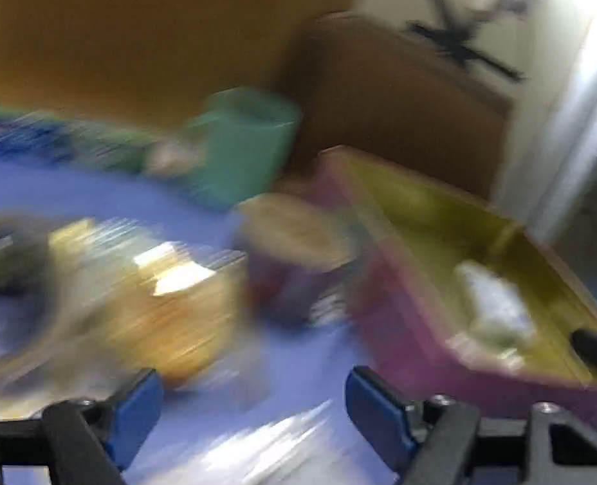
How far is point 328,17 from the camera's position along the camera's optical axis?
501 millimetres

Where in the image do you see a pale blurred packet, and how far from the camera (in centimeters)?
(495, 303), 47.8 centimeters

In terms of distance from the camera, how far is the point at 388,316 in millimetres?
323

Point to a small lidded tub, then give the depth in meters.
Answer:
(295,249), 0.325 meters

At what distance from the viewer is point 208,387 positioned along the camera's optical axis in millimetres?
255

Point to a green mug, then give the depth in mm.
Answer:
[250, 146], 447 mm

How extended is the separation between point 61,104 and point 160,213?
0.633 ft

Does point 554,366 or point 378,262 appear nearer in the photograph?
point 378,262

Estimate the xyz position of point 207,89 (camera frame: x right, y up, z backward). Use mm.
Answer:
(-99, 172, -511)

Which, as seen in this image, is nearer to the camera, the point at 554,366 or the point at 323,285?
the point at 323,285

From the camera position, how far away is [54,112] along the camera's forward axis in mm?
458

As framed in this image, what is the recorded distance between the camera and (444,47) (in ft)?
1.887

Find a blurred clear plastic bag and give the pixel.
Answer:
[282, 458]

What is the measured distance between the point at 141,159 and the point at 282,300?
0.217m

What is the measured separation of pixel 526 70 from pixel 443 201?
0.932ft

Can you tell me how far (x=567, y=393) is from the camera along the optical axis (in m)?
0.305

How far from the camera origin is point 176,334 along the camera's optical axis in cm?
23.9

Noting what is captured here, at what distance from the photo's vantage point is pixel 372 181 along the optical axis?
0.542m

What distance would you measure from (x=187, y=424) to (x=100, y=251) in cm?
10.3

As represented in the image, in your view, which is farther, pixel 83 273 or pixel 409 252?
pixel 409 252

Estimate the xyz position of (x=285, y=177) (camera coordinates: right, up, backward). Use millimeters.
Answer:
(-14, 77, -563)

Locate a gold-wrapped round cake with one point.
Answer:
[173, 313]
